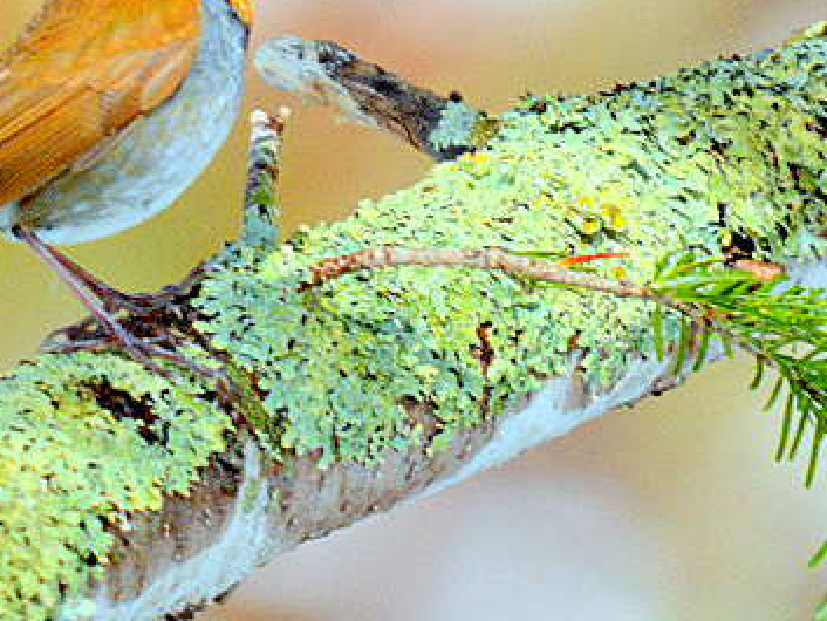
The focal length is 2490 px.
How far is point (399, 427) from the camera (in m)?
0.477
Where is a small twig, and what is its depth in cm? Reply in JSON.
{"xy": [486, 265], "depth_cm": 47.1}
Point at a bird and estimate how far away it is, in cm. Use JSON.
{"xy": [92, 78], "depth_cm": 53.1}
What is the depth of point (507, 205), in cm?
52.2
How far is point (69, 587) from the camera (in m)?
0.430
